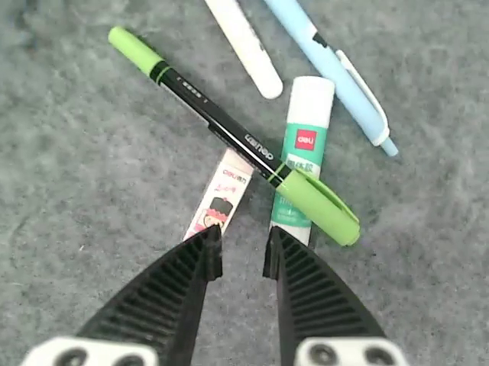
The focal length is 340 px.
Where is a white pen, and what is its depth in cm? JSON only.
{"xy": [244, 45], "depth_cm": 15.8}
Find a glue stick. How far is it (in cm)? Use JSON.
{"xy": [302, 144], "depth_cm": 15.8}
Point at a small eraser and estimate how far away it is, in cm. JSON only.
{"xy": [221, 200], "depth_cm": 15.6}
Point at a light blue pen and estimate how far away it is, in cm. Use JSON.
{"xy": [329, 69], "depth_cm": 16.5}
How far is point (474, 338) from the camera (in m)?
0.198
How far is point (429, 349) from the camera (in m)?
0.195
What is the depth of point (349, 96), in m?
0.167
